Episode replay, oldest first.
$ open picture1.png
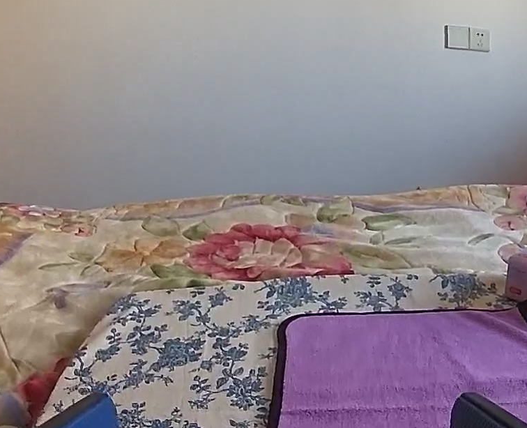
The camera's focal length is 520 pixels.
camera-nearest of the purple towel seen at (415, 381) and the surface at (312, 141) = The purple towel seen at (415, 381)
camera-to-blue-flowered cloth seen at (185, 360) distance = 19 inches
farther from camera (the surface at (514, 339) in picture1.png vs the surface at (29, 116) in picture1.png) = The surface at (29, 116) in picture1.png
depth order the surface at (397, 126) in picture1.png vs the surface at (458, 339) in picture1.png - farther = The surface at (397, 126) in picture1.png
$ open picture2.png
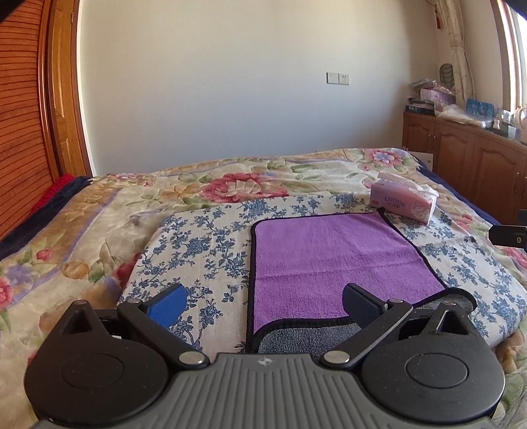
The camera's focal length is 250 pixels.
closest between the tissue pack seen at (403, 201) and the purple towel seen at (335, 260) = The purple towel
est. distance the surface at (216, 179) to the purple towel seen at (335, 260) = 23 inches
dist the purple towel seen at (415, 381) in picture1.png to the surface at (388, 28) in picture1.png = 61 inches
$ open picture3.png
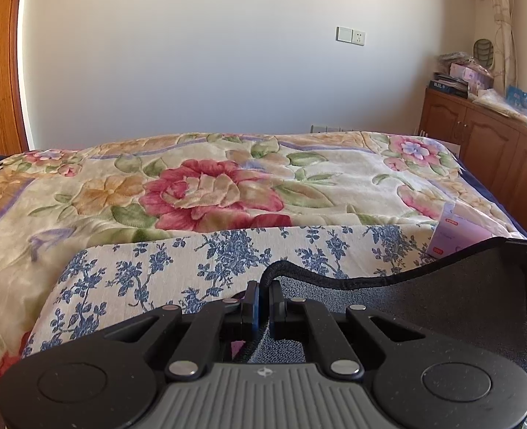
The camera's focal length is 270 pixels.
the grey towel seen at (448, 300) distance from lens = 7 inches
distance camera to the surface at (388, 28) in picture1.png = 67 inches
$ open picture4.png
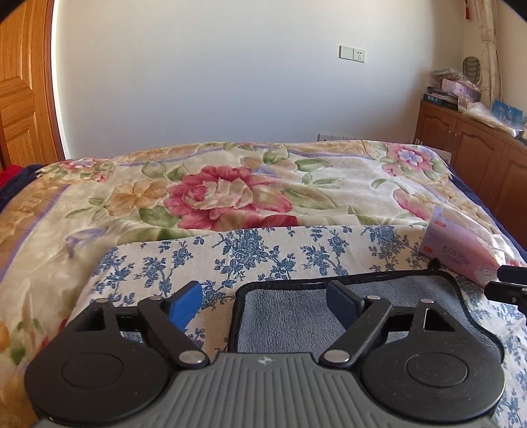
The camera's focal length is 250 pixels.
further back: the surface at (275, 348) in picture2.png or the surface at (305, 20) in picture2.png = The surface at (305, 20) in picture2.png
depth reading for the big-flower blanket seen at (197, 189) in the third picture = 20 inches
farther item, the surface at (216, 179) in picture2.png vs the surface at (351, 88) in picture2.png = The surface at (351, 88) in picture2.png
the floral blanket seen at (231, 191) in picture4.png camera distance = 21 inches
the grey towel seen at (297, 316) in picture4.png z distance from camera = 9 inches
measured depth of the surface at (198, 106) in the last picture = 51 inches
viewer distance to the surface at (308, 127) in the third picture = 59 inches
